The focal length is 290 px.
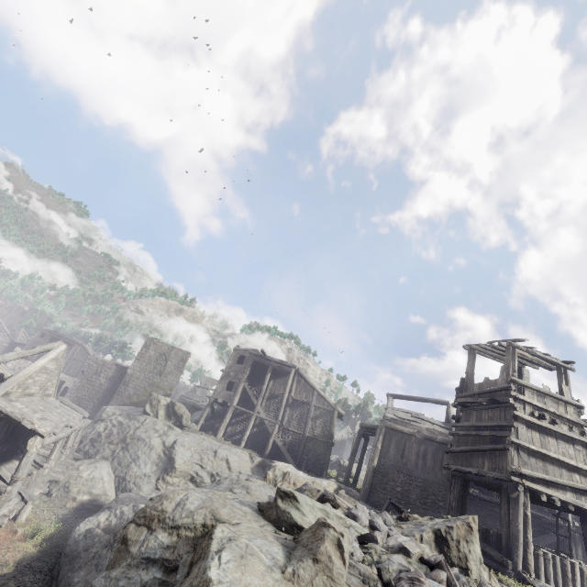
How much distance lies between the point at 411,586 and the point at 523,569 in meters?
8.44

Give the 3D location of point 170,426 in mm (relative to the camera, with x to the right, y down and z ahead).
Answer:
(-9628, 10415, 22906)

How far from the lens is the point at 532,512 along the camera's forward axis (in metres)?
15.2

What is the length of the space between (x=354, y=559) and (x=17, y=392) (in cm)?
1716

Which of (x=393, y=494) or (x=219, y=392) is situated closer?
(x=393, y=494)

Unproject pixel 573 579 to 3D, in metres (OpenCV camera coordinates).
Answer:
(8.90, 9.07, 9.32)

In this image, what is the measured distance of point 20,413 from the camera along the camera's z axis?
12.6m

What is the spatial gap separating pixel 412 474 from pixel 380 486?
7.42 feet

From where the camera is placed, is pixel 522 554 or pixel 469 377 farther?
pixel 469 377

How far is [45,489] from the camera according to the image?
45.8ft

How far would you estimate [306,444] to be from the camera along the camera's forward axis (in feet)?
92.1

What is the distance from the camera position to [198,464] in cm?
2158

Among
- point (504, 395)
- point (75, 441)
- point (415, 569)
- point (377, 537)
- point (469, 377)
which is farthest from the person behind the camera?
point (75, 441)

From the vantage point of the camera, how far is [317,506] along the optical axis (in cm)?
687

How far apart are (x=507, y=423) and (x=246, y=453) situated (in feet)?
66.1

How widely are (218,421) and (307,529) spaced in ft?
88.9

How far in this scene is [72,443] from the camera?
19688 mm

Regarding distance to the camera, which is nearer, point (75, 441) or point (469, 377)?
point (469, 377)

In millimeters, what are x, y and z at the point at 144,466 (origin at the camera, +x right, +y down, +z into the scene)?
(-10434, 12103, 20547)

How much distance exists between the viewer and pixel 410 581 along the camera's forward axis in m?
4.66

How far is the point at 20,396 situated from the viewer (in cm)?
1498

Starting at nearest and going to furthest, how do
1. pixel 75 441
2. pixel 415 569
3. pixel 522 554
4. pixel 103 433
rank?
pixel 415 569 < pixel 522 554 < pixel 75 441 < pixel 103 433

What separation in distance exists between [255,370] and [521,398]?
24.8 m
